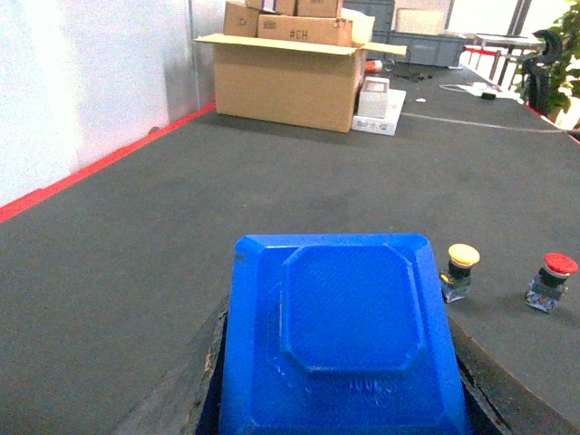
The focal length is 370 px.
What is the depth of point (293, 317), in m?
0.068
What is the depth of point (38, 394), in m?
0.376
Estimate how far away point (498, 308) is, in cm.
52.0
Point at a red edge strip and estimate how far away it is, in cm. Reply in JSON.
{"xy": [21, 204], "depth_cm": 70.6}
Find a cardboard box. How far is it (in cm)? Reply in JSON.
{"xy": [314, 31], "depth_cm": 109.0}
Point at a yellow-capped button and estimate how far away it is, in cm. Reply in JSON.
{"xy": [464, 254], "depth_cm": 49.4}
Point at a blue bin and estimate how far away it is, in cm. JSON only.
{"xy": [339, 346], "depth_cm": 6.6}
